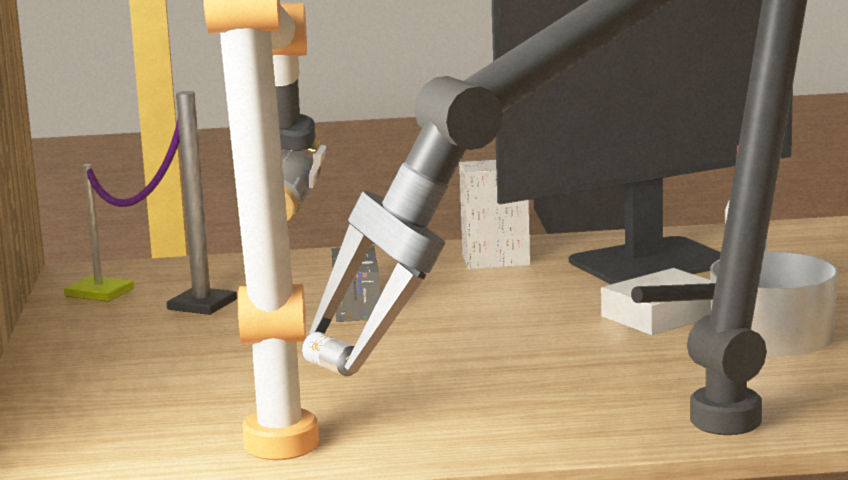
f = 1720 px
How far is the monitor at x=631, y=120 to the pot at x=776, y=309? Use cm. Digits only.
47
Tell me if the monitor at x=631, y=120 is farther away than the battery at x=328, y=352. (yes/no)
Yes
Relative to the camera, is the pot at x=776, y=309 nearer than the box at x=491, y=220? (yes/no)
Yes
